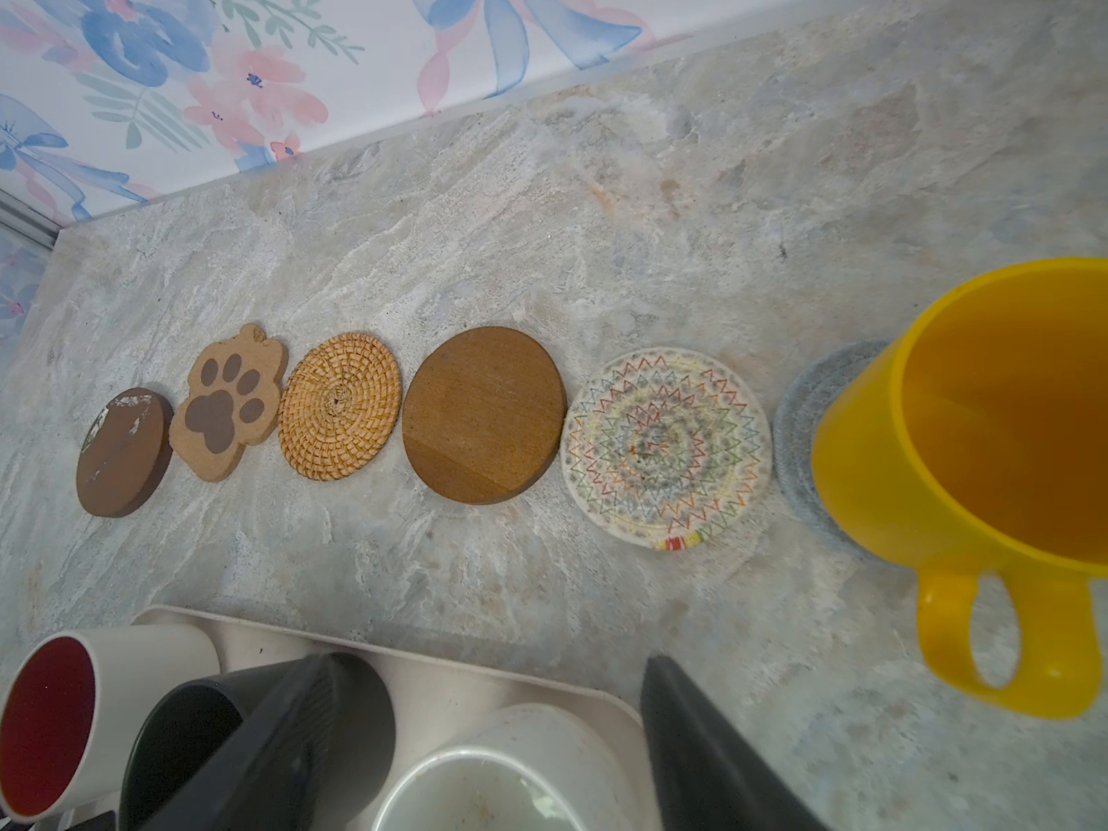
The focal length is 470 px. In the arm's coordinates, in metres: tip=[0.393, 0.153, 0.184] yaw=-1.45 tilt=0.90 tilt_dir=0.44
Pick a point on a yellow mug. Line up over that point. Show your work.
Yellow mug: pixel (999, 448)
Going straight down, the gripper lands at: (599, 638)
Offset right in the picture ≈ 0.174 m
Offset up in the picture ≈ 0.071 m
Picture right, in the arm's axes = (cos(yaw), sin(yaw)) = (cos(-1.45), sin(-1.45)) = (0.121, -0.993)
Picture up, in the arm's axes = (-sin(yaw), cos(yaw)) = (0.993, 0.121)
Move = offset right × picture right + offset up × picture up = 0.174 × (0.121, -0.993) + 0.071 × (0.993, 0.121) = (0.092, -0.164) m
New position = tip + move = (0.393, 0.153) + (0.092, -0.164) = (0.485, -0.011) m
Length of the move = √(0.092² + (-0.164)²) = 0.188 m
Lined up to begin with (within 0.02 m)? 0.188 ≥ 0.02, so no
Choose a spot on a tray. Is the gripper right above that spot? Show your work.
Tray: pixel (445, 694)
Going straight down, the gripper lands at: (599, 638)
Offset right in the picture ≈ -0.086 m
Offset up in the picture ≈ -0.028 m
Picture right, in the arm's axes = (cos(yaw), sin(yaw)) = (cos(-1.45), sin(-1.45)) = (0.121, -0.993)
Picture up, in the arm's axes = (-sin(yaw), cos(yaw)) = (0.993, 0.121)
Move = offset right × picture right + offset up × picture up = -0.086 × (0.121, -0.993) + (-0.028) × (0.993, 0.121) = (-0.038, 0.082) m
New position = tip + move = (0.393, 0.153) + (-0.038, 0.082) = (0.355, 0.235) m
Length of the move = √((-0.038)² + 0.082²) = 0.090 m
Lined up (within 0.02 m)? 0.090 ≥ 0.02, so no
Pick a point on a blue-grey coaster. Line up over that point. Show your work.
Blue-grey coaster: pixel (814, 390)
Going straight down, the gripper lands at: (599, 638)
Offset right in the picture ≈ 0.118 m
Offset up in the picture ≈ 0.108 m
Picture right, in the arm's axes = (cos(yaw), sin(yaw)) = (cos(-1.45), sin(-1.45)) = (0.121, -0.993)
Picture up, in the arm's axes = (-sin(yaw), cos(yaw)) = (0.993, 0.121)
Move = offset right × picture right + offset up × picture up = 0.118 × (0.121, -0.993) + 0.108 × (0.993, 0.121) = (0.122, -0.104) m
New position = tip + move = (0.393, 0.153) + (0.122, -0.104) = (0.515, 0.049) m
Length of the move = √(0.122² + (-0.104)²) = 0.160 m
Lined up to begin with (within 0.02 m)? 0.160 ≥ 0.02, so no
